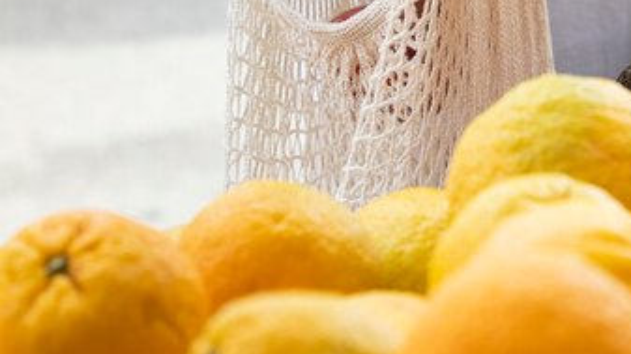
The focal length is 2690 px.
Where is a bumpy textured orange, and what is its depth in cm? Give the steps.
Position in the image: (279, 242)
Opposite edges: (180, 236), (373, 250)
Apparent size = sqrt((373 - 180)^2 + (250 - 236)^2) = 194 px
Physical size: about 7.4 cm
Depth = focal length * physical size / apparent size = 2690 * 7.4 / 194 = 102.6 cm
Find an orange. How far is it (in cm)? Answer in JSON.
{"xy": [607, 250], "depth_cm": 95.2}
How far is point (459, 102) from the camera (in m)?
1.365
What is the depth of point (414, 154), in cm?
134.4
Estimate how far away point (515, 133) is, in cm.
105.3
